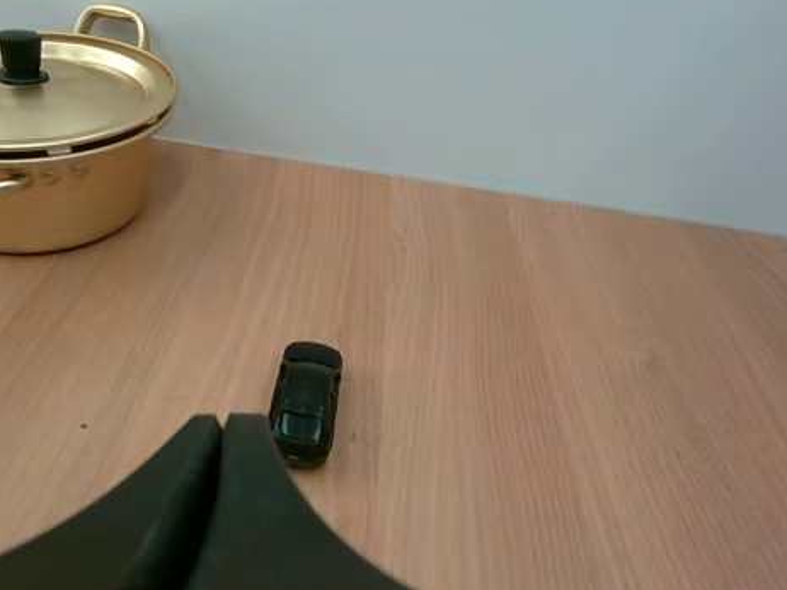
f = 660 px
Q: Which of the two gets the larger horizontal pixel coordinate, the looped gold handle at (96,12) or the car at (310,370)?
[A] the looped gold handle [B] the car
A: B
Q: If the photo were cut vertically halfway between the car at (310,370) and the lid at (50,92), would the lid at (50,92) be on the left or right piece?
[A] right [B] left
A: B
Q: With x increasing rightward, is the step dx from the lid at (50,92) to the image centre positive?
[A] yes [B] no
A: A
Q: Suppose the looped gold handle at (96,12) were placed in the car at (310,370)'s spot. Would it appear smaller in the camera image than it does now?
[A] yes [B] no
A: B
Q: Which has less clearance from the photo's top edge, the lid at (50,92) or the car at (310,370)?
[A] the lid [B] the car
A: A
